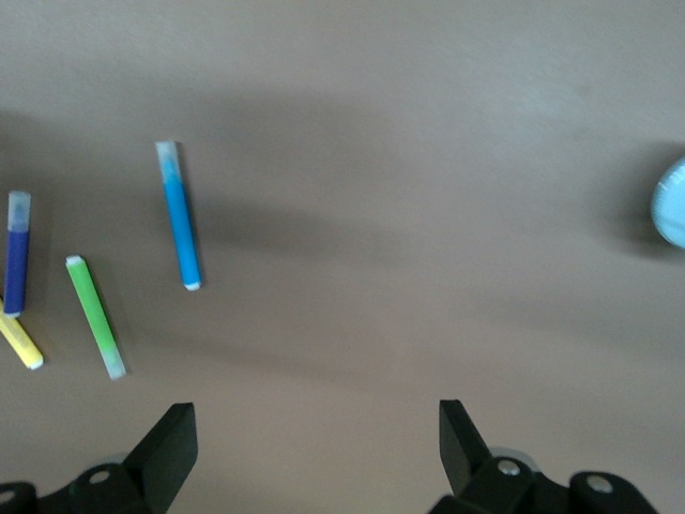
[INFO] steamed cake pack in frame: nope
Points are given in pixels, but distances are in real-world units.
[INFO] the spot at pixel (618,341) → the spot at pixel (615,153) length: 168 mm
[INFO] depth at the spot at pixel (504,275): 357 mm
